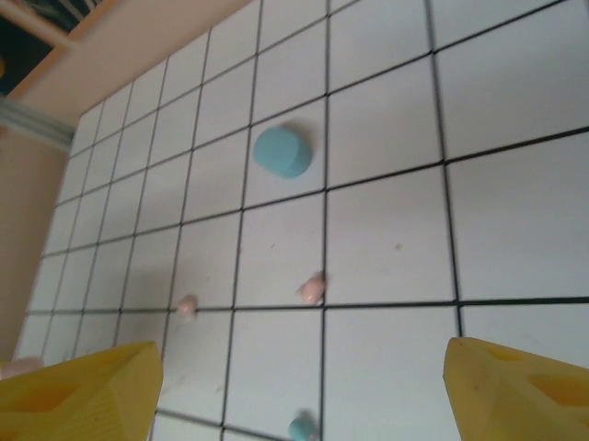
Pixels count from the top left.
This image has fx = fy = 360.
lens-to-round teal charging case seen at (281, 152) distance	13.1 inches.
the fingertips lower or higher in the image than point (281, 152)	Lower.
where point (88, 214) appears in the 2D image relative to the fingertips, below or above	Above.
